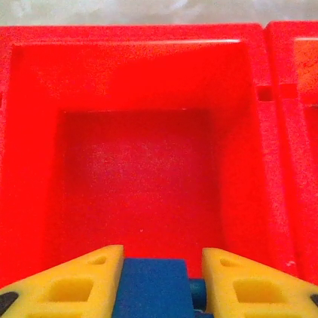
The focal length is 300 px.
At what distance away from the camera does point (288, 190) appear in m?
0.115

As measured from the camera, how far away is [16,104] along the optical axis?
0.418 feet

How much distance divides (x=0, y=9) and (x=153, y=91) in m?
0.143

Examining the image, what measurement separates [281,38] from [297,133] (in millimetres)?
44

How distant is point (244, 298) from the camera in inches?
2.84

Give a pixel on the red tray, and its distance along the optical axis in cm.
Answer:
(0,197), 11.3 cm

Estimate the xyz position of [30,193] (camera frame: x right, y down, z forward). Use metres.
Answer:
(-0.060, 0.016, 0.139)

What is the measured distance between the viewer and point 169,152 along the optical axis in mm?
195

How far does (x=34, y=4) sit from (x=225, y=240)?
0.708 ft

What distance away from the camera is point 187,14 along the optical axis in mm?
222

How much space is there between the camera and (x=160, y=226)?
18.5cm

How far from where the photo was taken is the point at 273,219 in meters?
0.113

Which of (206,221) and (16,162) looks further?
(206,221)

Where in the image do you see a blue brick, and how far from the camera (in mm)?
[151,297], 74 mm

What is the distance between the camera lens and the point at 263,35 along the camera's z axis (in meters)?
0.131

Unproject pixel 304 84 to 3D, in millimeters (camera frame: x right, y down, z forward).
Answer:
(85, -44, 170)

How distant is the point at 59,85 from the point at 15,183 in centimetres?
6.1
